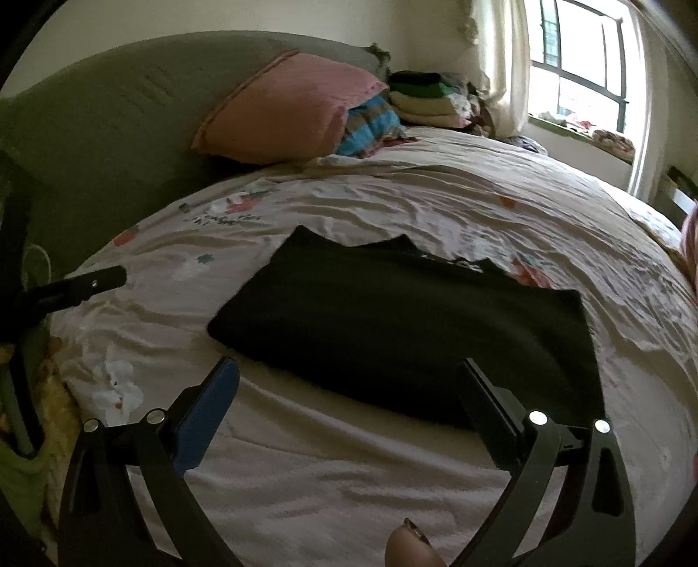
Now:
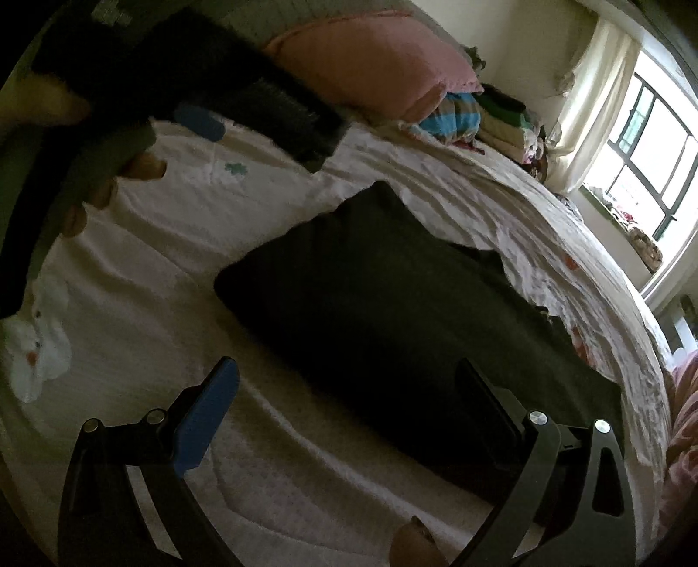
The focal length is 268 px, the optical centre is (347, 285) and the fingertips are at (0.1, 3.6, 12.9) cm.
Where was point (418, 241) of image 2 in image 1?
[337, 257]
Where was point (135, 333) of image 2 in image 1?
[176, 370]
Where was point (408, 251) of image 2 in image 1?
[332, 268]
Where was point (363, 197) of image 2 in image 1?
[287, 244]
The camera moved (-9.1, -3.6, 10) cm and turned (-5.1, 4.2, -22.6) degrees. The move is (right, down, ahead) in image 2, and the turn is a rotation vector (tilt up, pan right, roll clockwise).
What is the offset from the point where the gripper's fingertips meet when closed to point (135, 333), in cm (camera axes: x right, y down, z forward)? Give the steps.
In image 1: (176, 370)
Lens distortion: too large to triangulate
Depth by eye ≈ 11.2 cm
Right of the camera ≈ -11.7 cm
Down from the camera ≈ 2.6 cm
Offset = (right, down, depth) - fingertips = (-11.7, 2.6, 11.2) - (0.1, 3.6, 12.9) = (-11.8, -1.0, -1.7) cm
Is that point where the fingertips would close? no
